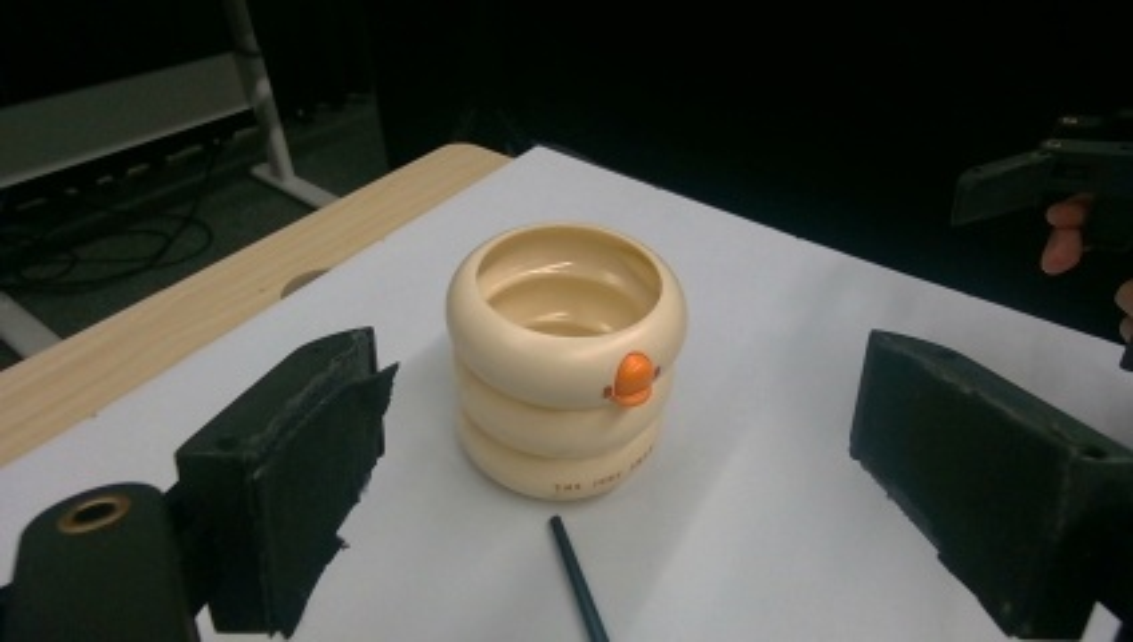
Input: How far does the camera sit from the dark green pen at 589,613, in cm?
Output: 23.2
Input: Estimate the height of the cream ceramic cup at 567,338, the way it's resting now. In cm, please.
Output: 9.9
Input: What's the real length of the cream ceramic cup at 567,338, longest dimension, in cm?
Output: 12.4
